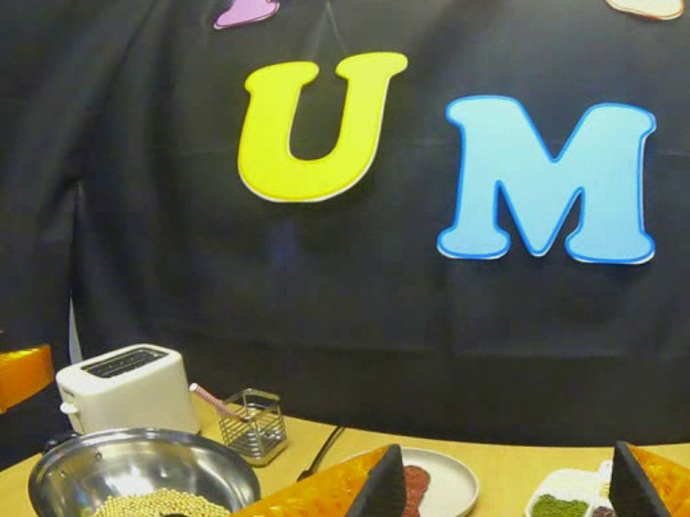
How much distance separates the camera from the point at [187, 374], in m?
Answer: 0.874 m
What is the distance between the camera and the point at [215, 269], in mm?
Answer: 841 mm
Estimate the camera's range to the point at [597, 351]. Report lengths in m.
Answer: 0.579 m
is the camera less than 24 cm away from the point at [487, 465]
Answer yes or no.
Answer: No
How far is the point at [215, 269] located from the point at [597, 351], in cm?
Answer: 73.1 cm
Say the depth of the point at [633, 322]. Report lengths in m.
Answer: 0.556 m
